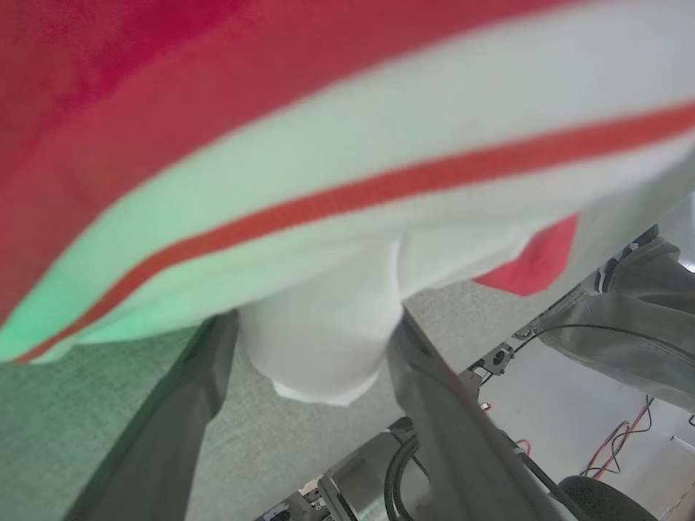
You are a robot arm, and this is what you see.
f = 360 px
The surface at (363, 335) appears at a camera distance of 8.7 cm.
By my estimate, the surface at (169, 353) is 9.4 cm from the camera.
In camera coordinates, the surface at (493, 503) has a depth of 5.7 cm.
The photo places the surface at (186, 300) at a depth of 6.9 cm.
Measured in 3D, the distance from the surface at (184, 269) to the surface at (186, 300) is 1.0 cm.
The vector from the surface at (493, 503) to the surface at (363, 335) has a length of 4.0 cm.
